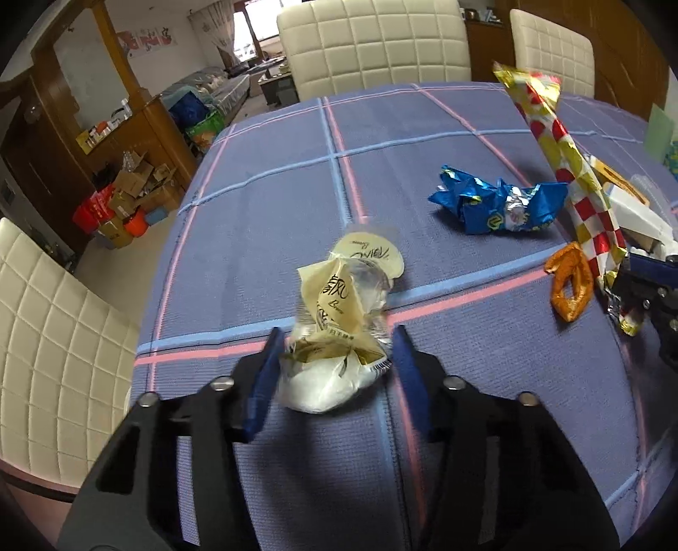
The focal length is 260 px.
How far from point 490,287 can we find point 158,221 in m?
2.29

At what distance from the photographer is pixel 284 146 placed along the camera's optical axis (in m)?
0.27

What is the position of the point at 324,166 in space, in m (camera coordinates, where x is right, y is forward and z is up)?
(-0.012, 0.225, 0.096)

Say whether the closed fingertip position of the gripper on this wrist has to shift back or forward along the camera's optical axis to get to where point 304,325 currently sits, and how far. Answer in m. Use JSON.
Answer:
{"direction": "back", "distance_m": 0.021}

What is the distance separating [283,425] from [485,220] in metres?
0.16

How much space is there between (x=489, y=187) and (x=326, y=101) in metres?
0.31

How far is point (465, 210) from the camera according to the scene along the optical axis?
0.14 metres

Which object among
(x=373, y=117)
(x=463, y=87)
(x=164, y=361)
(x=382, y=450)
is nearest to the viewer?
(x=382, y=450)

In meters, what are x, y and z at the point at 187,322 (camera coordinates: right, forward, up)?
(-0.105, 0.158, -0.035)

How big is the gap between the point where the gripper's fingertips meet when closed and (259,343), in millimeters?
45

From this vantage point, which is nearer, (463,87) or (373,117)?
(373,117)

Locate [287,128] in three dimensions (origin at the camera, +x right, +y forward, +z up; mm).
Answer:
(-67, 303, 190)

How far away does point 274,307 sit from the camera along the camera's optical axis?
0.15 m

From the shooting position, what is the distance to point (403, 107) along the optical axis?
11.04 inches

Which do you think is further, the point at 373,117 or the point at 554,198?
the point at 373,117

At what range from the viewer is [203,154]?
6.603ft

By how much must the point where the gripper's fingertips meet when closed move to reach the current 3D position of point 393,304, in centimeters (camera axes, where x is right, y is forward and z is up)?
(2.9, 0.6, 1.8)

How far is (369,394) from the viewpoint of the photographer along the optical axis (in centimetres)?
11.3

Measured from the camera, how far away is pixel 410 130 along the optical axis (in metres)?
0.24

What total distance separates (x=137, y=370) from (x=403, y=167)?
26.9 cm

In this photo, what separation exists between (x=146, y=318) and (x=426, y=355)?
206 mm

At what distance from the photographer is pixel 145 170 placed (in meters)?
1.51

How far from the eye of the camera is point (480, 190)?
0.13 m

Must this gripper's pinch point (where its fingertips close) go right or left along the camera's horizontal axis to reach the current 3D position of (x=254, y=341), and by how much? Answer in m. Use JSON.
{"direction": "left", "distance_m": 0.048}

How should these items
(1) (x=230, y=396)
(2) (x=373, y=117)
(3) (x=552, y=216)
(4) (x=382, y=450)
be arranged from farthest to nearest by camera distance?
(2) (x=373, y=117) → (3) (x=552, y=216) → (4) (x=382, y=450) → (1) (x=230, y=396)

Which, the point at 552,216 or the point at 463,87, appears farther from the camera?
the point at 463,87

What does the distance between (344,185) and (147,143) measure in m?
2.13
